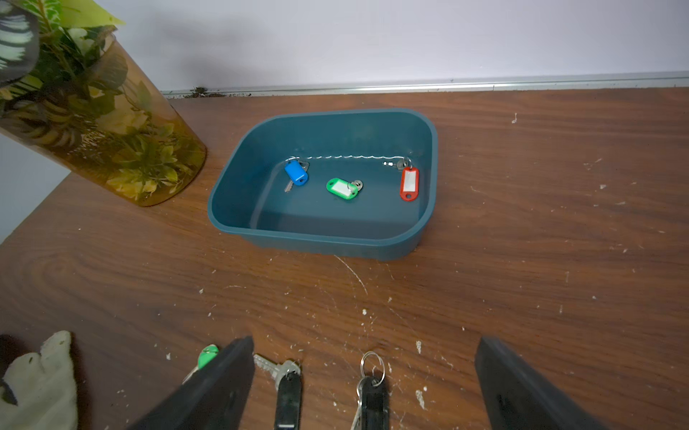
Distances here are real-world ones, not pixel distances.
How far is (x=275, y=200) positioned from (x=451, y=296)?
0.255 metres

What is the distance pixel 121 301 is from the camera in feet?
1.066

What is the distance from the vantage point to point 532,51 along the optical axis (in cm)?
33.9

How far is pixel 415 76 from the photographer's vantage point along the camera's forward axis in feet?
1.353

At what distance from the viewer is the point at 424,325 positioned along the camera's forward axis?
23.0 cm

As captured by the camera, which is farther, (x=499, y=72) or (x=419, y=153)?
(x=499, y=72)

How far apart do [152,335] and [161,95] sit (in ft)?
1.052

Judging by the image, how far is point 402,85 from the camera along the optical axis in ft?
1.414

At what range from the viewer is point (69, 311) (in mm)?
335

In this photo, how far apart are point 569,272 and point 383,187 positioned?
20.6cm

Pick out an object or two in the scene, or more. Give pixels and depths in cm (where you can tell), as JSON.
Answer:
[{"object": "storage box", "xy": [320, 245]}, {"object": "plant pot", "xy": [149, 159], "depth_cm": 36.2}, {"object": "table", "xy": [522, 223], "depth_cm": 26.0}]

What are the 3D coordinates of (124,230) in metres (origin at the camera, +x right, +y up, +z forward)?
(-0.379, -0.023, 0.399)

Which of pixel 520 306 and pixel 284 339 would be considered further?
pixel 284 339

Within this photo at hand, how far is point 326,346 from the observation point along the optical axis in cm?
24.0

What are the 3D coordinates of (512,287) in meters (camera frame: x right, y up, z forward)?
(0.152, -0.065, 0.231)

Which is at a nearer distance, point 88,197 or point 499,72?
point 499,72

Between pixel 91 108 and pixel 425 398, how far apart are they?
1.545ft

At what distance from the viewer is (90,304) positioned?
1.092 feet
